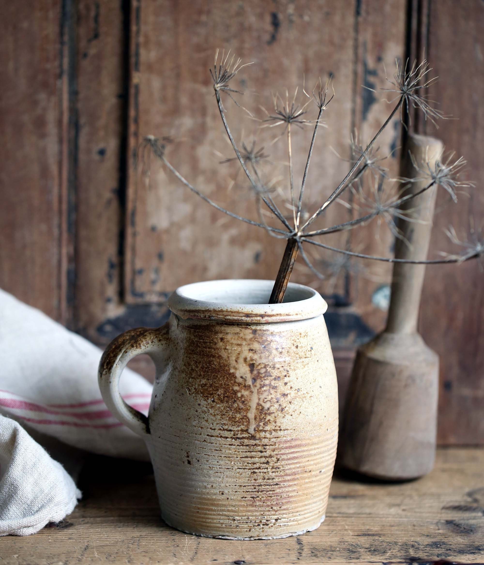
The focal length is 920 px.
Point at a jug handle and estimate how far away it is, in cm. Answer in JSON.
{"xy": [117, 366], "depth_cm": 65.3}
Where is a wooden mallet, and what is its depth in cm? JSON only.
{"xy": [398, 355], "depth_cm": 75.2}
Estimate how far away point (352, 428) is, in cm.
76.2
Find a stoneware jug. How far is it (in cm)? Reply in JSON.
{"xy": [237, 408], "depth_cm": 62.2}
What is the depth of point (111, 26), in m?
0.810
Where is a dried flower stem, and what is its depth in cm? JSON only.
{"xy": [389, 259], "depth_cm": 66.6}
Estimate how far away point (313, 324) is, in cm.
64.3
